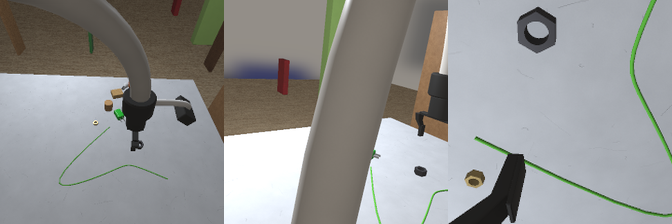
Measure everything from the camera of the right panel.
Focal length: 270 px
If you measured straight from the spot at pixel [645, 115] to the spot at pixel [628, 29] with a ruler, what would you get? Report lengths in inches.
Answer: roughly 3.2 in
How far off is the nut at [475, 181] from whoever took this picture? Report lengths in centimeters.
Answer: Roughly 29.2 cm from the viewpoint.
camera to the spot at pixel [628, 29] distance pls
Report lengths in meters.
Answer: Somewhere near 0.194 m.
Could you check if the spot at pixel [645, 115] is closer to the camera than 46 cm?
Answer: Yes.
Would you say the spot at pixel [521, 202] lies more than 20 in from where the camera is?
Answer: No.
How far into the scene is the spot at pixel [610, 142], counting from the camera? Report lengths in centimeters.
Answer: It's roughly 25.8 cm from the lens.
